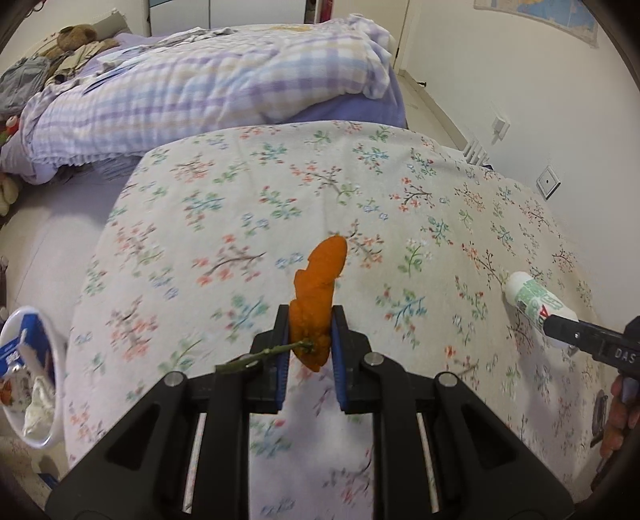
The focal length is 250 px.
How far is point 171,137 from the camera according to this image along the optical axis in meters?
0.37

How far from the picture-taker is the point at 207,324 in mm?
169

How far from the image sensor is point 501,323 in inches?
7.39

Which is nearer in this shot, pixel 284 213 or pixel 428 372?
pixel 428 372

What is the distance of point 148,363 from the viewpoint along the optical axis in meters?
0.14

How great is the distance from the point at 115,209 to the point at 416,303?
351 mm

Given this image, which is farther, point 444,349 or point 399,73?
point 399,73

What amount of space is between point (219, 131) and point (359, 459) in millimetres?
385

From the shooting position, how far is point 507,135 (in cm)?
69.7

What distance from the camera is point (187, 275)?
18.9cm

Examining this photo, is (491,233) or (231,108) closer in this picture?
(491,233)

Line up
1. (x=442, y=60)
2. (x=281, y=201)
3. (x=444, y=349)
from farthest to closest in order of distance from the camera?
(x=442, y=60), (x=281, y=201), (x=444, y=349)

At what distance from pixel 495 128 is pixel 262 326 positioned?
1.17 metres

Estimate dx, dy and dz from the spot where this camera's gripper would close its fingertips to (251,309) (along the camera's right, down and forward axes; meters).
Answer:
(-0.044, 0.009, 0.049)

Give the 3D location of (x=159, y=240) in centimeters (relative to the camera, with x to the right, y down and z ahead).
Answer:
(-14.6, -1.1, 20.7)

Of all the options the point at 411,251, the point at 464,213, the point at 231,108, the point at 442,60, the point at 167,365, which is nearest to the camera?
the point at 167,365

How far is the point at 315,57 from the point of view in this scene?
0.27 metres

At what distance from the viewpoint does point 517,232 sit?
10.59 inches

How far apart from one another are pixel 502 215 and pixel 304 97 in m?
0.34

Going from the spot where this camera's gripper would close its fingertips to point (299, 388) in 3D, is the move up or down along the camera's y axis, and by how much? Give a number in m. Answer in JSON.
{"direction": "down", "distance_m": 0.058}

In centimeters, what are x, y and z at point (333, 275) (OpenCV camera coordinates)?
(1.0, 1.1, 11.3)

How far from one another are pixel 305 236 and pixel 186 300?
0.12 metres

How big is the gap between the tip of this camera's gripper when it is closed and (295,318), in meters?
0.03

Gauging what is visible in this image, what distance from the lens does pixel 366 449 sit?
12.6 cm

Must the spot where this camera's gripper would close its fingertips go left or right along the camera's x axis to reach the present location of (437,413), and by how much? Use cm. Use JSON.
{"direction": "right", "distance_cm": 3.7}

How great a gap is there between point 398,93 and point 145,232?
0.44 m

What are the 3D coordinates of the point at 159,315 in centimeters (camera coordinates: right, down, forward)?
(-12.2, 5.1, 16.7)
